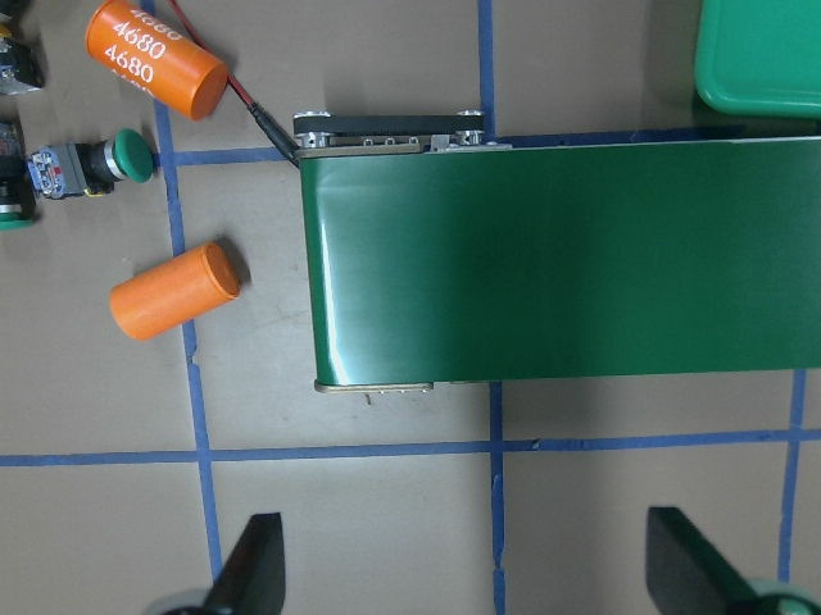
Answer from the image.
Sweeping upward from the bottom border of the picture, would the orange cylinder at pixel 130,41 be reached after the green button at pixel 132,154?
yes
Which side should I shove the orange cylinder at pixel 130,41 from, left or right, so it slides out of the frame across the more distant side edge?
left
